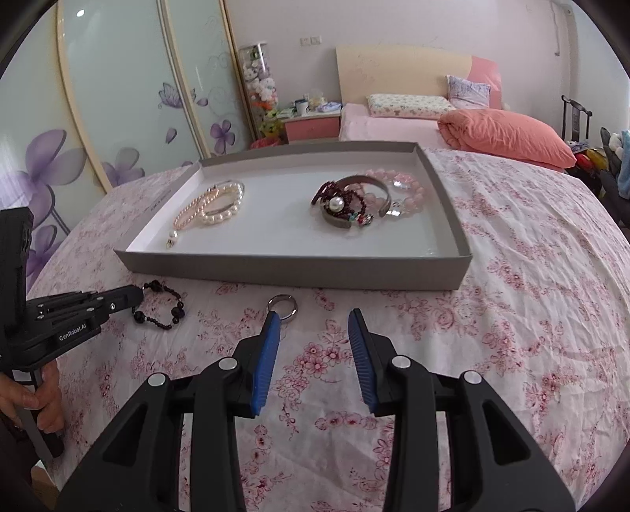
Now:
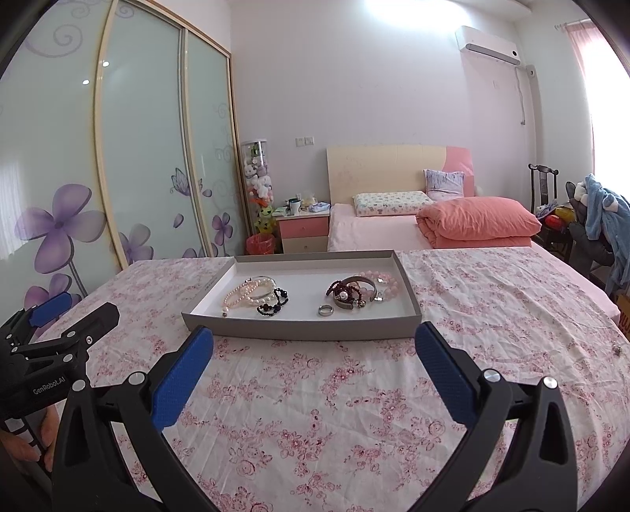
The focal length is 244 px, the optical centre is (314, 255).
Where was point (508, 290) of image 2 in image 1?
[571, 231]
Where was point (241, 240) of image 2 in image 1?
[245, 145]
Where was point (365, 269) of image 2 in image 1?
[374, 167]
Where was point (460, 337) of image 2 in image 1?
[520, 300]
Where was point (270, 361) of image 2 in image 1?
[209, 321]
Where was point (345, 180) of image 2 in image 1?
[358, 79]
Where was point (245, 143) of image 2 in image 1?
[243, 47]
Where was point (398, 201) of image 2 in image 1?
[417, 103]
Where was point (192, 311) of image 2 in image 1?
[129, 245]
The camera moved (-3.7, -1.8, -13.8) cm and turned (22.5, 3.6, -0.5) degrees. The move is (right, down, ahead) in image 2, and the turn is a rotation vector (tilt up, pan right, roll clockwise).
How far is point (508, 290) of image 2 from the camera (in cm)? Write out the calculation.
Match in image 1: (571, 231)
Lens distortion: too large to triangulate
Depth by eye ≈ 31.9 cm
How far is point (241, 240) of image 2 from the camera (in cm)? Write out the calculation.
Match in image 1: (245, 145)
Lens distortion: too large to triangulate
Depth by eye ≈ 233.0 cm
